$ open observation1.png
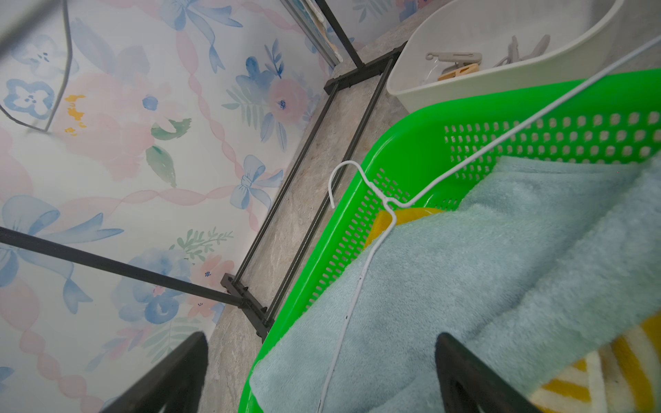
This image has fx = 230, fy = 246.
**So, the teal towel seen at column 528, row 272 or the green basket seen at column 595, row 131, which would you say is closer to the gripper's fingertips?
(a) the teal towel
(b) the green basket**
a

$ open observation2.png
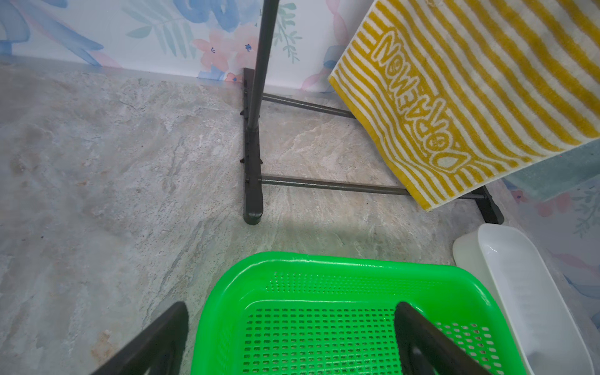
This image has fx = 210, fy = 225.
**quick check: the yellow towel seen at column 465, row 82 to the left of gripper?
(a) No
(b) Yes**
a

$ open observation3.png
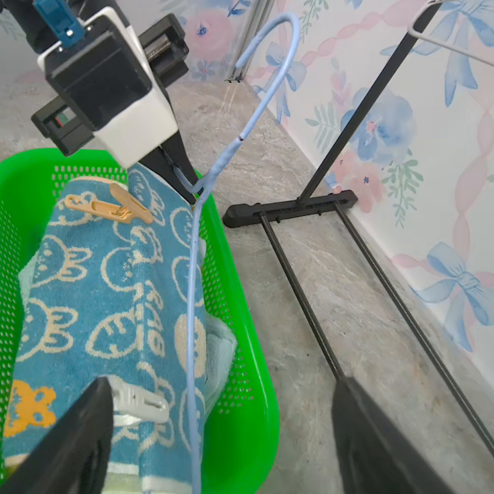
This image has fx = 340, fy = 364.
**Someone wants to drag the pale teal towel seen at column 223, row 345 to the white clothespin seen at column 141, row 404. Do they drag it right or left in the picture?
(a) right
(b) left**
b

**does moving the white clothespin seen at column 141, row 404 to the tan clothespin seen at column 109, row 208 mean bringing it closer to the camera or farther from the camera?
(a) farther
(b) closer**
a

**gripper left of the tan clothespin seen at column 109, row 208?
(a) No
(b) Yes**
a

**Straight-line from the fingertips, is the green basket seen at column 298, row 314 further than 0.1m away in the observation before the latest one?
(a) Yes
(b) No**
a

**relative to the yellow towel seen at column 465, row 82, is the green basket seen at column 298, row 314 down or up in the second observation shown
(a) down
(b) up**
a

